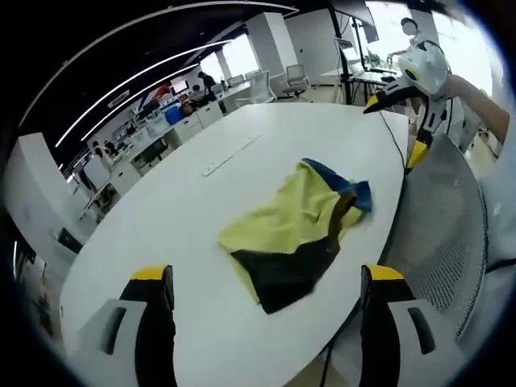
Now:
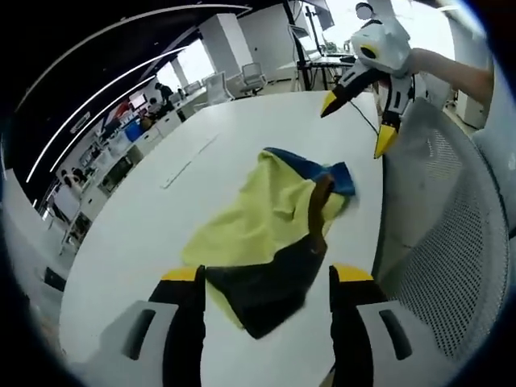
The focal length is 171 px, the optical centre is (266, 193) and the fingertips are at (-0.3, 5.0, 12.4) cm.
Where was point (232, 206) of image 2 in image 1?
[269, 203]
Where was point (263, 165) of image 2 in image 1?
[300, 173]
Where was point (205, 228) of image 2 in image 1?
[241, 218]
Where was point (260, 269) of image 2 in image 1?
[283, 257]
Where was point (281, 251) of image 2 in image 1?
[303, 245]
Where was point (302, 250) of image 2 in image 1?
[320, 248]
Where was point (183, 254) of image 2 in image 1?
[219, 236]
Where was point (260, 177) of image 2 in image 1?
[296, 183]
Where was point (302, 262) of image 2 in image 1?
[318, 257]
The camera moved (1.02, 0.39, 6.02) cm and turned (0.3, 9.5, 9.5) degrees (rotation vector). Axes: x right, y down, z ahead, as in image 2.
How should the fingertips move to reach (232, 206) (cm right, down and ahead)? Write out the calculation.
Match in image 1: (269, 203)
Lens distortion: small
Without the rotation = (269, 203) rotated by (-0.3, -9.5, -9.5) degrees = (242, 206)
Shift in x = 242 - 232 = 10 px
Pixels from centre = 242 - 266 = -24 px
Depth = (focal length * move right - pixels from centre * move ahead) / shift = (171 * 1.02 - (-24) * 6.02) / 10 = (174.42 - (-144.48)) / 10 = 318.9 / 10 = 31.9 cm
Right of the camera ~ -6.5 cm
Down from the camera ~ 2.6 cm
From the fingertips = (right, down, depth) - fingertips = (-6.5, 2.6, 31.9) - (-0.3, 5.0, 12.4) = (-6.2, -2.4, 19.5) cm
Between the fingers? no
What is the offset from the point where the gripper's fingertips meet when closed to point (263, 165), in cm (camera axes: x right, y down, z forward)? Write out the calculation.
Match in image 1: (300, 173)
Lens distortion: small
Without the rotation = (300, 173) rotated by (-0.3, -9.5, -9.5) degrees = (268, 171)
Shift in y = 171 - 165 = 6 px, too small to triangulate
Estimated depth ~ 30.7 cm
Right of the camera ~ -0.7 cm
Down from the camera ~ -5.0 cm
From the fingertips = (right, down, depth) - fingertips = (-0.7, -5.0, 30.7) - (-0.3, 5.0, 12.4) = (-0.4, -10.0, 18.3) cm
Between the fingers? no
